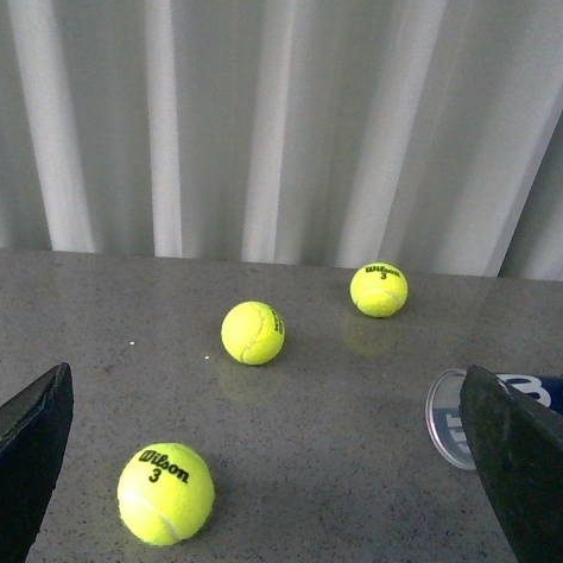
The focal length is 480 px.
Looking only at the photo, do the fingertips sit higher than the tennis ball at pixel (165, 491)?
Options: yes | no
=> yes
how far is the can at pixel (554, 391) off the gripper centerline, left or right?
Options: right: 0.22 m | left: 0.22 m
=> right: 0.22 m
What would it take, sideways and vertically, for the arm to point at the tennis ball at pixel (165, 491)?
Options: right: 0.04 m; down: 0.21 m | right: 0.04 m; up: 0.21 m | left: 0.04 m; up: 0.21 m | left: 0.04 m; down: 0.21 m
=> left: 0.04 m; down: 0.21 m
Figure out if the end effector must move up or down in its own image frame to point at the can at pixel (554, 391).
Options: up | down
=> down
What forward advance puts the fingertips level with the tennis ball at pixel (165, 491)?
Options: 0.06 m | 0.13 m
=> 0.13 m
